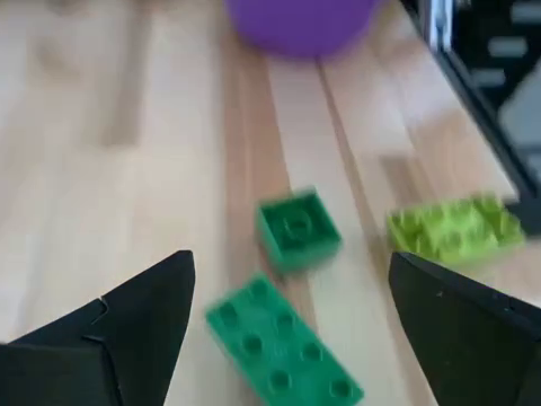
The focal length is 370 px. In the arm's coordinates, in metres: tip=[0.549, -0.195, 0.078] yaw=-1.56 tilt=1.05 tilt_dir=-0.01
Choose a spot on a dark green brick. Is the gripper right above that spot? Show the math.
Dark green brick: at (281, 345)
Going straight down, the gripper lands at: (284, 331)
Offset right in the image ≈ -0.001 m
Offset up in the image ≈ -0.006 m
Image right, in the arm's axes = (cos(yaw), sin(yaw)) = (cos(-1.56), sin(-1.56)) = (0.011, -1.000)
Image up, in the arm's axes = (-sin(yaw), cos(yaw)) = (1.000, 0.011)
Move = offset right × image right + offset up × image up = -0.001 × (0.011, -1.000) + (-0.006) × (1.000, 0.011) = (-0.006, 0.001) m
Target = tip + move = (0.549, -0.195) + (-0.006, 0.001) = (0.543, -0.194) m
Length of the move = √((-0.006)² + 0.001²) = 0.006 m
Lined up (within 0.02 m)? 0.006 < 0.02, so yes
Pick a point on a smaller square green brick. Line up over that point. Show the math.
Smaller square green brick: at (296, 229)
Going straight down, the gripper lands at: (284, 331)
Offset right in the image ≈ 0.008 m
Offset up in the image ≈ 0.050 m
Image right, in the arm's axes = (cos(yaw), sin(yaw)) = (cos(-1.56), sin(-1.56)) = (0.011, -1.000)
Image up, in the arm's axes = (-sin(yaw), cos(yaw)) = (1.000, 0.011)
Move = offset right × image right + offset up × image up = 0.008 × (0.011, -1.000) + 0.050 × (1.000, 0.011) = (0.050, -0.007) m
Target = tip + move = (0.549, -0.195) + (0.050, -0.007) = (0.599, -0.202) m
Length of the move = √(0.050² + (-0.007)²) = 0.050 m
Lined up before moving (within 0.02 m)? 0.050 ≥ 0.02, so no
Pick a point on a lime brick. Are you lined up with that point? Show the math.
Lime brick: at (454, 226)
Going straight down, the gripper lands at: (284, 331)
Offset right in the image ≈ 0.089 m
Offset up in the image ≈ 0.055 m
Image right, in the arm's axes = (cos(yaw), sin(yaw)) = (cos(-1.56), sin(-1.56)) = (0.011, -1.000)
Image up, in the arm's axes = (-sin(yaw), cos(yaw)) = (1.000, 0.011)
Move = offset right × image right + offset up × image up = 0.089 × (0.011, -1.000) + 0.055 × (1.000, 0.011) = (0.056, -0.088) m
Target = tip + move = (0.549, -0.195) + (0.056, -0.088) = (0.605, -0.283) m
Length of the move = √(0.056² + (-0.088)²) = 0.104 m
Lined up (within 0.02 m)? 0.104 ≥ 0.02, so no
